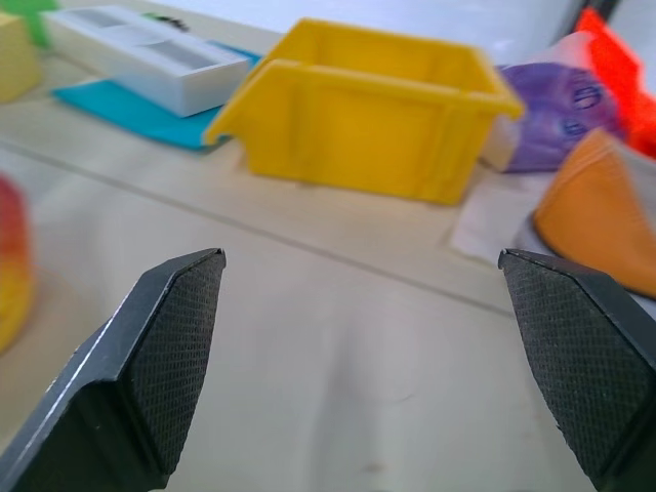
Let me know whether the surface at (575,379) is farther from the camera than 4 cm.
yes
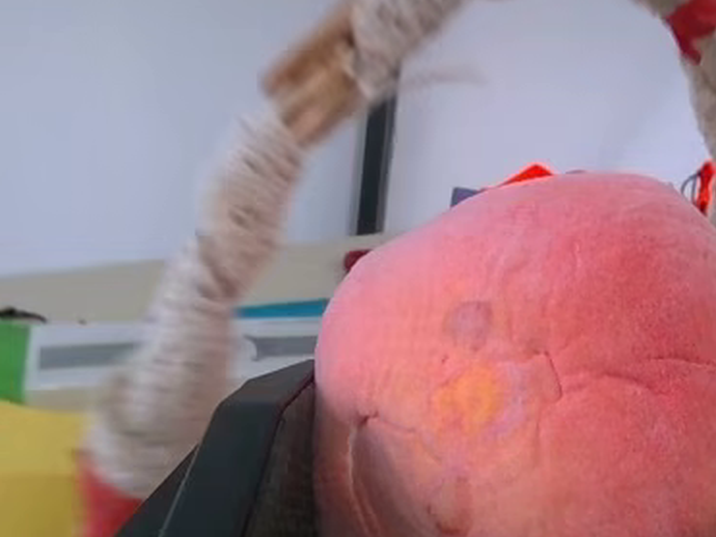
Let me know whether the surface at (413,29) is farther from the camera than 20 cm.
no
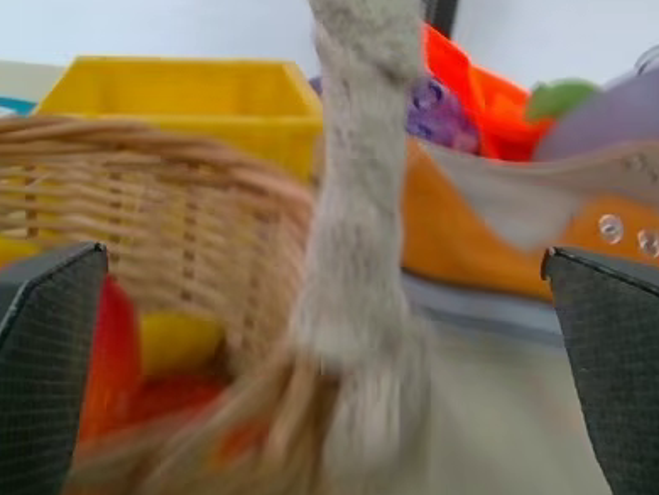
Let me know whether the surface at (92,286) is farther from the camera than 20 cm.
no
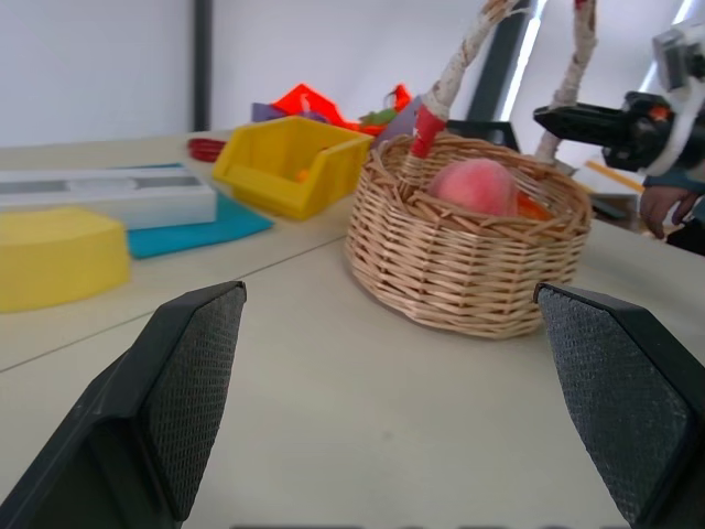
Let me know whether the surface at (64,218) is farther from the camera than 50 cm.
no
